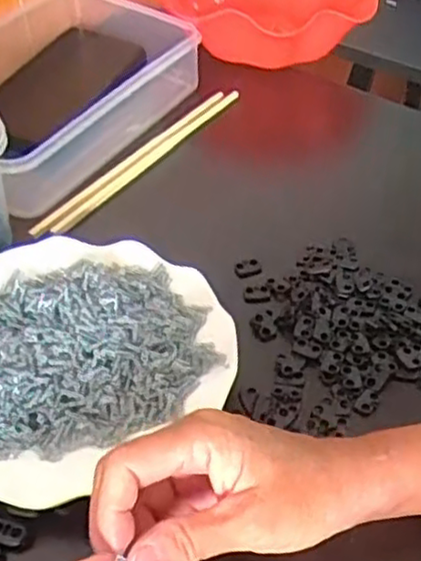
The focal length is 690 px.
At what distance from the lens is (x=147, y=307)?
0.433m

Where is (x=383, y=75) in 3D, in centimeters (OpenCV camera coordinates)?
(17.9, -20.8, 72.8)

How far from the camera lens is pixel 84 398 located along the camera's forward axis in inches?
15.63

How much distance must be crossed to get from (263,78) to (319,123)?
0.069 meters

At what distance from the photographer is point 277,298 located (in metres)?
0.471

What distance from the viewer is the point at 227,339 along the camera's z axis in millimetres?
419

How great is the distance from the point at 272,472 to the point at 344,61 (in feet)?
1.792

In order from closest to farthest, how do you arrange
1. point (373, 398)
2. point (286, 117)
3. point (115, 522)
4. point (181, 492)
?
point (115, 522) → point (181, 492) → point (373, 398) → point (286, 117)

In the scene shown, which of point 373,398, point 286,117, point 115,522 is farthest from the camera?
point 286,117

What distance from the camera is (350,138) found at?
2.167 ft

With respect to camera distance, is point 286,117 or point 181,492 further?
point 286,117

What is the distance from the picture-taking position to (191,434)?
0.296 meters

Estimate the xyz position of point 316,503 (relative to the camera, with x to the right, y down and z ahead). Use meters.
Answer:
(0.047, 0.100, 0.297)

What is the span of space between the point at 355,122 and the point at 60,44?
295 millimetres

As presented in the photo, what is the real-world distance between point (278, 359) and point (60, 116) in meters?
0.458

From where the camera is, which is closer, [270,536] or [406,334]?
[270,536]

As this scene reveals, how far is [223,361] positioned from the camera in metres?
0.410

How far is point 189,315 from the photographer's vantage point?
0.433m

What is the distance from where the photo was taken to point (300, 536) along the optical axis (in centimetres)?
29.4

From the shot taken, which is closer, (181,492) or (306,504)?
(306,504)

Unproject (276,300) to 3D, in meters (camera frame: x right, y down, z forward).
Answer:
(0.045, 0.014, 0.470)

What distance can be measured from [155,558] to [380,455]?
0.112 metres

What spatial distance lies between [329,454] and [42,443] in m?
0.164
